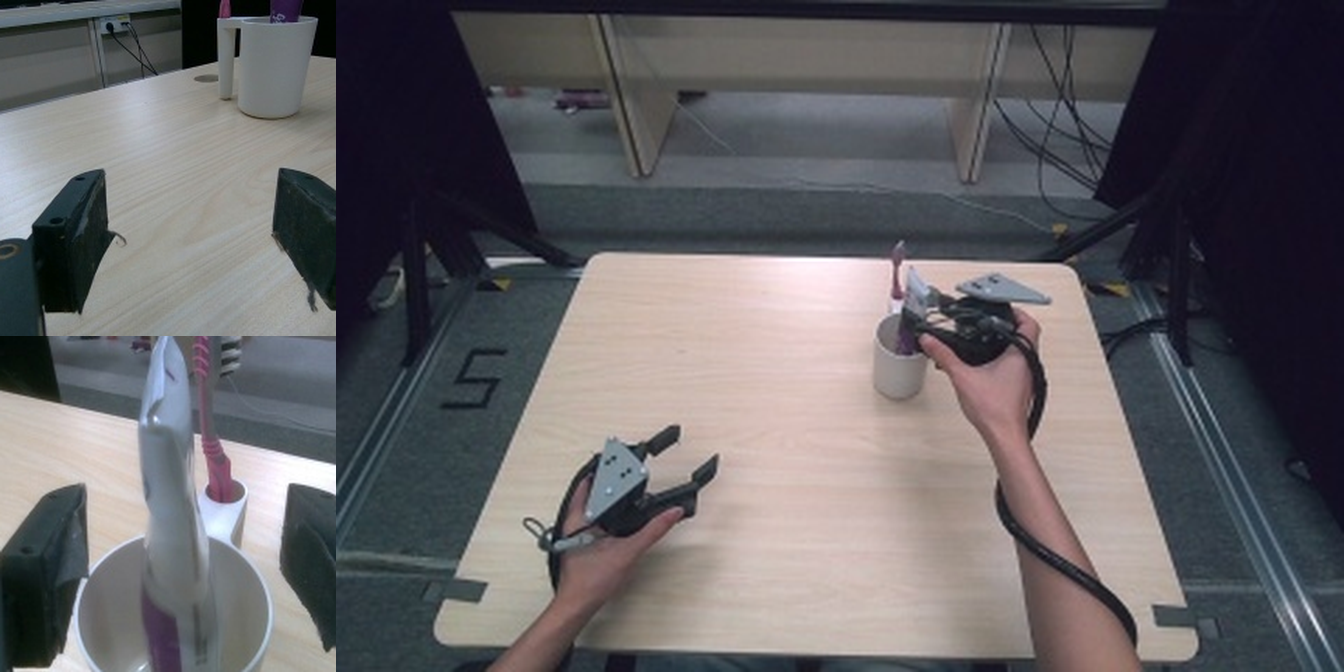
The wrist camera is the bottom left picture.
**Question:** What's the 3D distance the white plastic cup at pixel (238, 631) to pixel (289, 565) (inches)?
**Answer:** 3.7 in

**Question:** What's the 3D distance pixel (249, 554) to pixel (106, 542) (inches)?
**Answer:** 4.4 in

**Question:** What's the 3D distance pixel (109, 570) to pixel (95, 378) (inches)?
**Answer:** 77.8 in

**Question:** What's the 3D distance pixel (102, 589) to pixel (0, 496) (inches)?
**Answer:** 9.1 in

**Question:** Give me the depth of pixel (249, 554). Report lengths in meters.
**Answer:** 0.295 m

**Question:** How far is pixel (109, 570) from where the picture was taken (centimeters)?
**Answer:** 17.6 cm

